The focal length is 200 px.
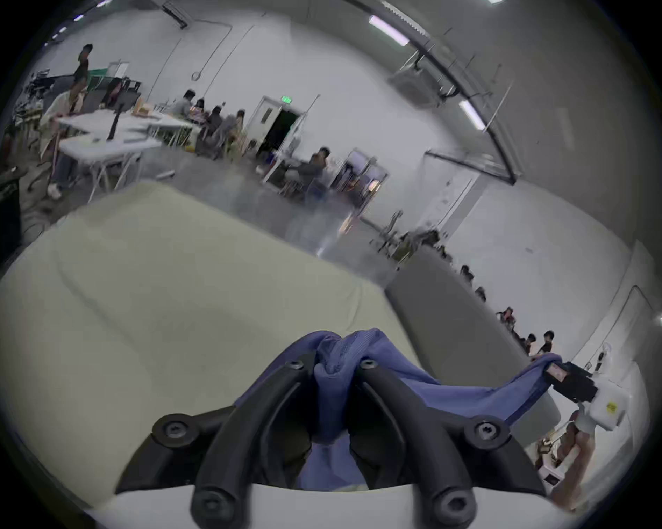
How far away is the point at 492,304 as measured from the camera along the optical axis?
4.79 metres

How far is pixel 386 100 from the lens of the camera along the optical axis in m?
5.14

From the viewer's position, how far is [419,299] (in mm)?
1267

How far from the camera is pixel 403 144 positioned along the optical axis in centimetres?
609.9

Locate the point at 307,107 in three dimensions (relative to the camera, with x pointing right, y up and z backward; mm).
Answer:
(-738, 5028, -5043)

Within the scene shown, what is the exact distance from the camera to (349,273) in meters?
1.49

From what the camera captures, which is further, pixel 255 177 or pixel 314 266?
pixel 255 177

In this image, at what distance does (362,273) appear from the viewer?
3.32 meters

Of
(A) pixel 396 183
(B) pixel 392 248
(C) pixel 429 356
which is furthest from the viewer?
(A) pixel 396 183

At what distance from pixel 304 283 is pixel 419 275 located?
33.01 inches

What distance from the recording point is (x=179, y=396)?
0.32m

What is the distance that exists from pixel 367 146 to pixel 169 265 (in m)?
7.05

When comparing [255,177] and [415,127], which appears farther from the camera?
[415,127]

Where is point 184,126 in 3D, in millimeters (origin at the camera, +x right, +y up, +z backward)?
(-1669, 1580, -1490)

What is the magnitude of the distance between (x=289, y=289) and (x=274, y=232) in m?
1.84

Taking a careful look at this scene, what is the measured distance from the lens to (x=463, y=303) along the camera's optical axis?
967 mm

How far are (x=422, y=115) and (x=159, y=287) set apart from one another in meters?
8.44

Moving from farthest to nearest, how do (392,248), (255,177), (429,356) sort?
(392,248)
(255,177)
(429,356)

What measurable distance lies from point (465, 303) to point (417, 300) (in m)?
0.37

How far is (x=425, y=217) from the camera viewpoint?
762.2 centimetres

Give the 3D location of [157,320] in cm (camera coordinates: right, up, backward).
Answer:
(-50.7, -16.6, -42.4)

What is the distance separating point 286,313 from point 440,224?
769.9 centimetres

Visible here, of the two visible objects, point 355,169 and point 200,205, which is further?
point 355,169
